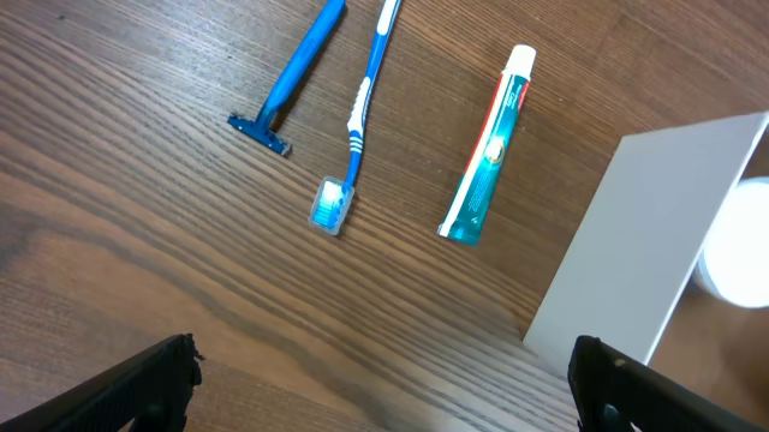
<question>If only the gripper can be moved, which way, left or right, should it go in the camera image to line up with the blue razor at (255,127)?</question>
<answer>left</answer>
<question>If you swept your eyes up from the bottom edge of the picture, which of the blue razor at (255,127) or the blue toothbrush at (334,193) would you come to first?</question>
<answer>the blue toothbrush</answer>
<question>Going by the picture, should the blue razor at (255,127) be shifted left or right to make it more off-centre?</question>
<answer>left</answer>
<question>Turn the image a quarter turn anticlockwise: which of the blue toothbrush at (334,193) or the blue razor at (255,127) is then nearer the right-hand edge?</question>
<answer>the blue toothbrush</answer>
